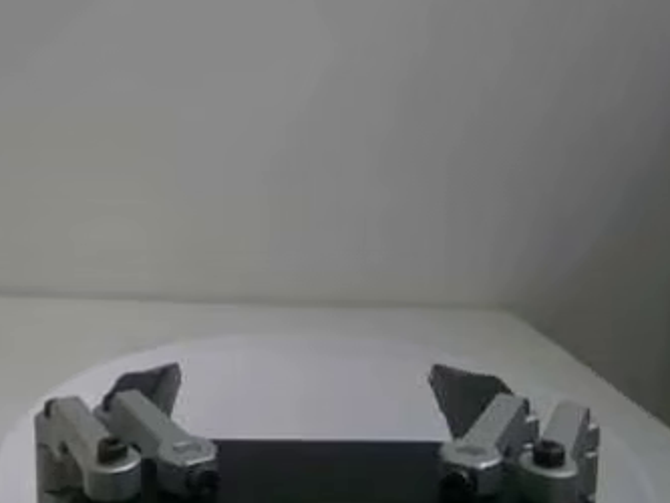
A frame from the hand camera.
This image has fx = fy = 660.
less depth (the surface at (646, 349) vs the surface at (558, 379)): The surface at (558, 379).
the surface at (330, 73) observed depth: 26.2 inches.
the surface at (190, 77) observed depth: 25.4 inches.
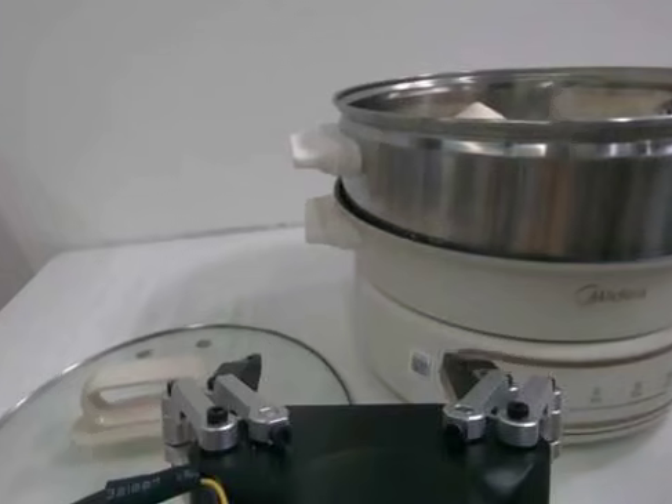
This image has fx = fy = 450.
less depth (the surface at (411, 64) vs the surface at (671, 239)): The surface at (671, 239).
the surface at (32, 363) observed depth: 16.7 inches.
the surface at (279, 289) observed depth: 20.8 inches.
